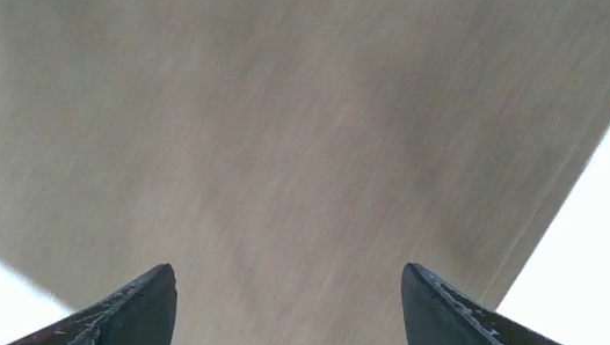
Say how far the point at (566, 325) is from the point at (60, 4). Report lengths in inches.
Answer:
11.5
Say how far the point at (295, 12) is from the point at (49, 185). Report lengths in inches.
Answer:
7.4
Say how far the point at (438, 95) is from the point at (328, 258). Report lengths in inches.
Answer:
3.6
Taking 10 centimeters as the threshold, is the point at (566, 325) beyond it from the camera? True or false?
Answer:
True
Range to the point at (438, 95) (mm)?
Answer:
205
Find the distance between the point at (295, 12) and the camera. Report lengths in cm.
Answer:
22.1
